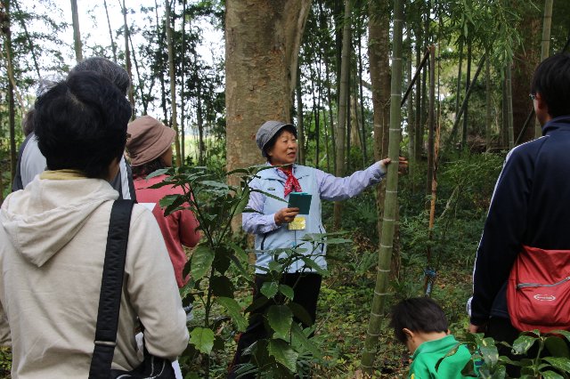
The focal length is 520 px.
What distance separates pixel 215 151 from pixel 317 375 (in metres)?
10.5

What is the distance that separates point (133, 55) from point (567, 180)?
12.7 meters

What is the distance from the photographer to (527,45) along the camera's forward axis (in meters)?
7.00

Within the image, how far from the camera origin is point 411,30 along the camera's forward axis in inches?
138

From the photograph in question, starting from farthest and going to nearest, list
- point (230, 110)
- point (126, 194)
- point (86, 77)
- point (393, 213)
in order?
1. point (230, 110)
2. point (393, 213)
3. point (126, 194)
4. point (86, 77)

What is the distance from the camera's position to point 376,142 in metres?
4.57

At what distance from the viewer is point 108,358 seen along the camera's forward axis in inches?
44.2

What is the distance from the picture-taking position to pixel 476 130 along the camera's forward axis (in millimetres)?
13062

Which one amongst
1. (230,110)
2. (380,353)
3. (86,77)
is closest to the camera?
(86,77)

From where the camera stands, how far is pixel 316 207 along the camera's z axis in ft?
8.80

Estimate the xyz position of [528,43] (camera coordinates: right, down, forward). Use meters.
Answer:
(3.31, -1.99, 7.02)

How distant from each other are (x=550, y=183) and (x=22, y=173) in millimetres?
2030

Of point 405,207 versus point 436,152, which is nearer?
point 436,152

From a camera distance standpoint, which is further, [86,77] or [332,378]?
[332,378]

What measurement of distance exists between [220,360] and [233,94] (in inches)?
96.7

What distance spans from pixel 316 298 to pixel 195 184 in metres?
1.25

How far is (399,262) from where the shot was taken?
370 cm

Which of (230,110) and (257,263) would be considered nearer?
(257,263)

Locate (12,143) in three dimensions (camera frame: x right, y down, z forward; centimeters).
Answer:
(-498, -84, 945)

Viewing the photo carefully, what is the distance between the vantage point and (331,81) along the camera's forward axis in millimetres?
12469

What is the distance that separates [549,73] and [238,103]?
3345mm

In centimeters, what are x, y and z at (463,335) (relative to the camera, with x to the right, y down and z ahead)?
(112, 92, 325)

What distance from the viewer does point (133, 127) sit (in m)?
2.19
